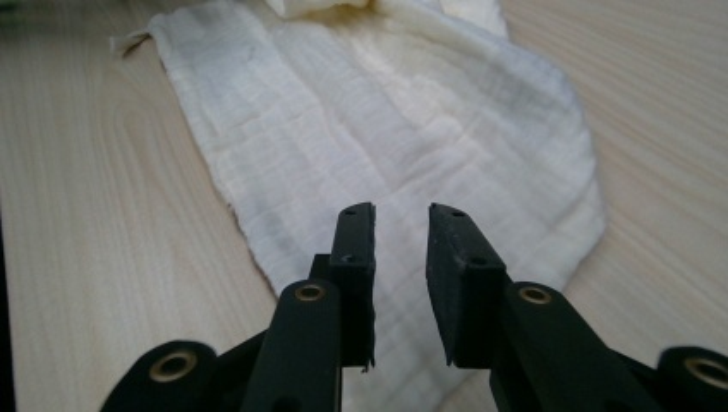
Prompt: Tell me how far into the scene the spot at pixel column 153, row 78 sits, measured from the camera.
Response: 23.1 cm

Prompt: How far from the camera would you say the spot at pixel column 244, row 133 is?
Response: 19.5 cm

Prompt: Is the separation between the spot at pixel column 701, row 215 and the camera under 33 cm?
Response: yes

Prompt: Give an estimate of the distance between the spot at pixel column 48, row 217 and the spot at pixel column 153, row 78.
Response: 10.2 cm

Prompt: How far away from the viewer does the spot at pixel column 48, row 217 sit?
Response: 17.9 cm

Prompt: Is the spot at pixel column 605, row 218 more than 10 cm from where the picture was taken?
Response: yes

